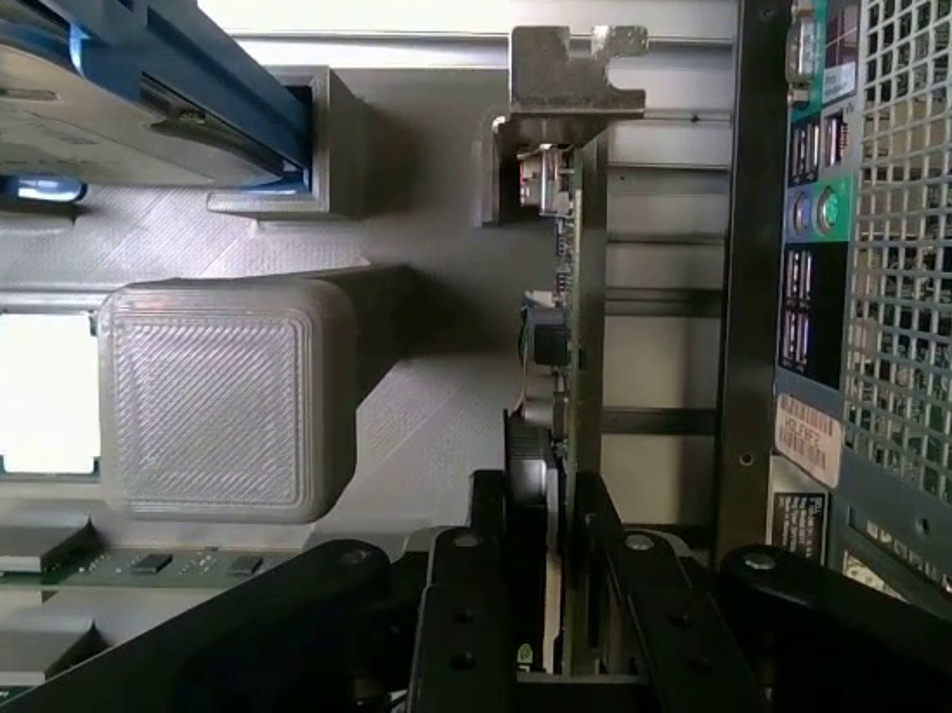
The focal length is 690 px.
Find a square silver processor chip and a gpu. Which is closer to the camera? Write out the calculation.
Square silver processor chip: pixel (37, 391), depth ~ 20.8 cm
Gpu: pixel (560, 316), depth ~ 15.4 cm
Depths: 15.4 < 20.8
Closer: gpu
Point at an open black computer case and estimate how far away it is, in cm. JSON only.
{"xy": [933, 228], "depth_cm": 13.6}
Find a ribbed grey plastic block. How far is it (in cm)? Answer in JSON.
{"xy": [226, 394], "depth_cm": 7.8}
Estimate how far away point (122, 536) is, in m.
0.227
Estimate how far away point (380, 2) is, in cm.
22.1
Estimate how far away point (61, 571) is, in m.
0.206
